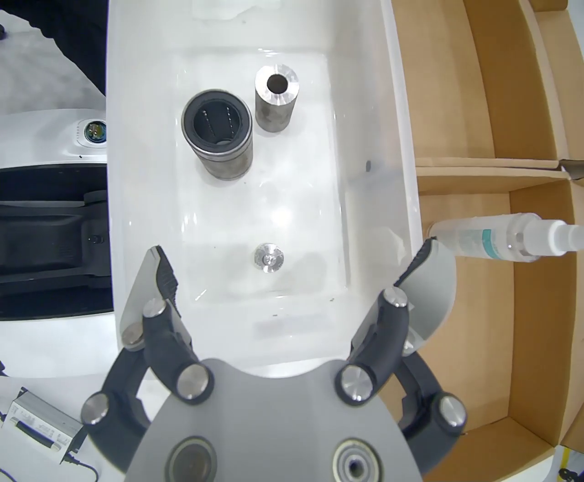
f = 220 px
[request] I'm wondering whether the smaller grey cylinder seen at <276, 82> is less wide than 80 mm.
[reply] Yes.
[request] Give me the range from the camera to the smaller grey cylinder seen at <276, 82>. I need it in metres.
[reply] It's roughly 0.183 m from the lens.
